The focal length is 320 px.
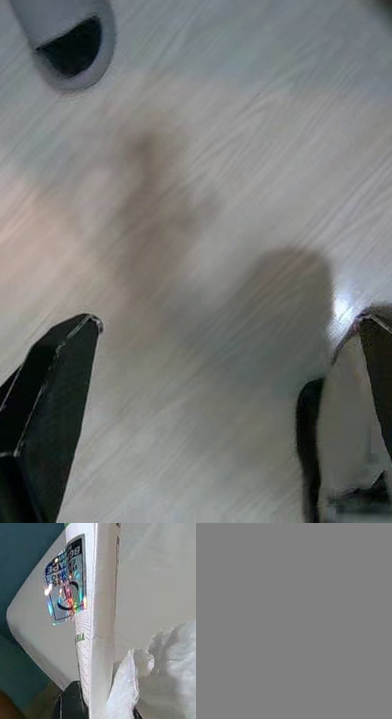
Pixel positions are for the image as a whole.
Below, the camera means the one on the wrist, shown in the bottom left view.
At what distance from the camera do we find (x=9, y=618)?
34.99 inches

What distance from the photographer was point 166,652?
136 mm

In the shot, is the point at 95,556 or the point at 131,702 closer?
the point at 131,702

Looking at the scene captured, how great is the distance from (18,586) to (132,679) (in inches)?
35.84

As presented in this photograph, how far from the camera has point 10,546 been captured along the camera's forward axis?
923 millimetres

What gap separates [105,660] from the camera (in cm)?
8.7

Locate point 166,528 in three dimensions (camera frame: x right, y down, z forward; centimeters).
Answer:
(12.4, -16.7, 61.9)

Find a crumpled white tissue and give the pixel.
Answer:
(184, 702)

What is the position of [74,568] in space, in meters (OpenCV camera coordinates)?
(-0.008, -0.017, 0.105)

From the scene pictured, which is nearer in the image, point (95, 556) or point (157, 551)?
point (95, 556)

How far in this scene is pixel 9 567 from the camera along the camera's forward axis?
0.932 m

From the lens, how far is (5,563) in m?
0.926

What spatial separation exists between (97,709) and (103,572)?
0.041m

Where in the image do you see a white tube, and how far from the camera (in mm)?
(93, 582), 96 mm

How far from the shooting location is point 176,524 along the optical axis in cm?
60.6

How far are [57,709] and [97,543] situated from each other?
50 millimetres

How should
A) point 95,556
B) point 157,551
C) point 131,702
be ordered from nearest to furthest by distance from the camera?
1. point 131,702
2. point 95,556
3. point 157,551

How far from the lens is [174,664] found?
133 millimetres

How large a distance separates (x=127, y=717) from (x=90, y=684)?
1.4 centimetres
